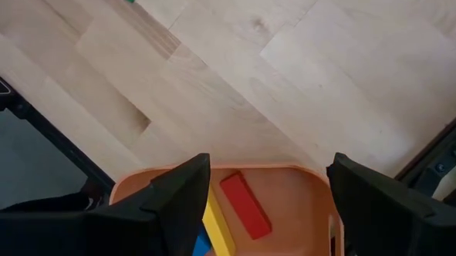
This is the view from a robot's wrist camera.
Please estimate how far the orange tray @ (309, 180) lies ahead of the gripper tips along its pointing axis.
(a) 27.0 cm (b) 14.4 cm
b

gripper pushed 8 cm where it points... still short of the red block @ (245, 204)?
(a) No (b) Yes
b

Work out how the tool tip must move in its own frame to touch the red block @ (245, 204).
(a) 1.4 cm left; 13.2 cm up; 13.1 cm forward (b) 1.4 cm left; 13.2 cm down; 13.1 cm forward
b

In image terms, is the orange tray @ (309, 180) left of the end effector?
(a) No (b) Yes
a

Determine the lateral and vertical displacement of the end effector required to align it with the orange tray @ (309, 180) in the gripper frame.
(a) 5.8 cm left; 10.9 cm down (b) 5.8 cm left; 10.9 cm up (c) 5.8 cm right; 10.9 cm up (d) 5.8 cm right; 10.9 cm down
d

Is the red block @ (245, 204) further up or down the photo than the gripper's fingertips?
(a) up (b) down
b

